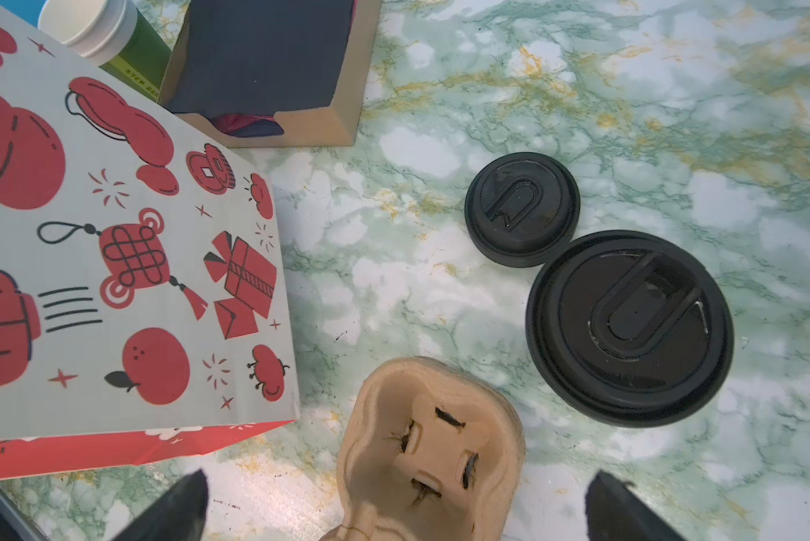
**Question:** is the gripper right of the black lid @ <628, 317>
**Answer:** No

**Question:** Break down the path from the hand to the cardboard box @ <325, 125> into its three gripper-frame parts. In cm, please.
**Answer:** 5.9 left; 4.1 up; 32.7 forward

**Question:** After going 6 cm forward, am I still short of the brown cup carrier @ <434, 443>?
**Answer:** Yes

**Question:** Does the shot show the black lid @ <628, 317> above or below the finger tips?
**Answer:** Above

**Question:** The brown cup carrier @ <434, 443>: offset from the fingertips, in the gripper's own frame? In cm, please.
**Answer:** 3.3 right; 12.9 down; 13.0 forward

